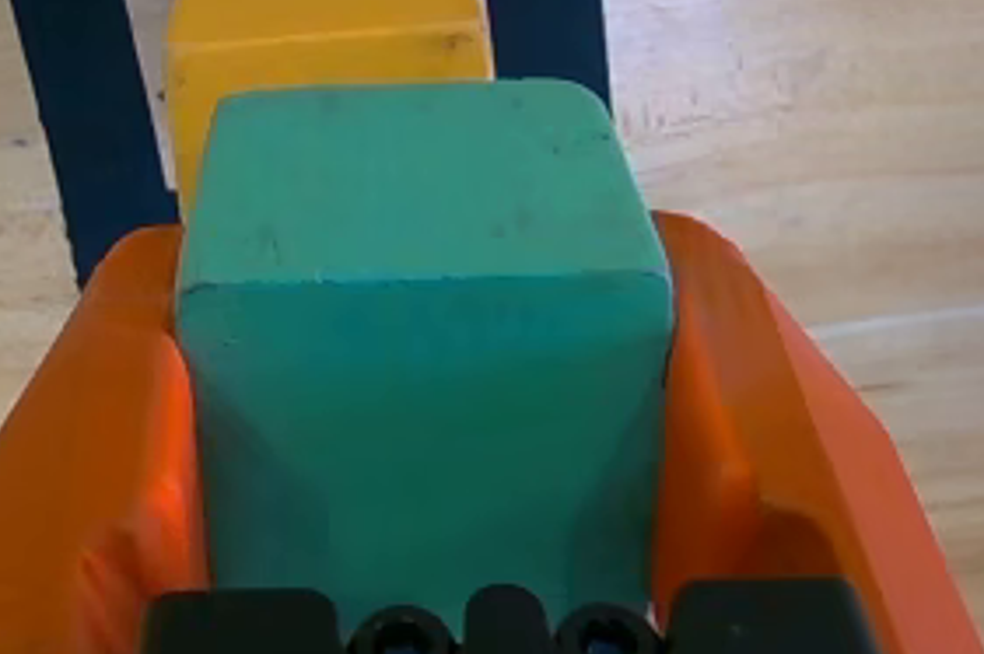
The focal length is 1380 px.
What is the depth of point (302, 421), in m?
0.120
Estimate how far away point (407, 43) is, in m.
0.158
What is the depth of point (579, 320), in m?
0.115
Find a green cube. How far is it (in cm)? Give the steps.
Pixel: (425, 299)
Edge pixels: (192, 363), (671, 349)
Size in the image = √((671 − 192)² + (363 − 349)²) = 479 px
True size ≈ 4.0 cm
Depth = focal length × true size ÷ size in the image = 1380 × 4.0 ÷ 479 = 11.5 cm
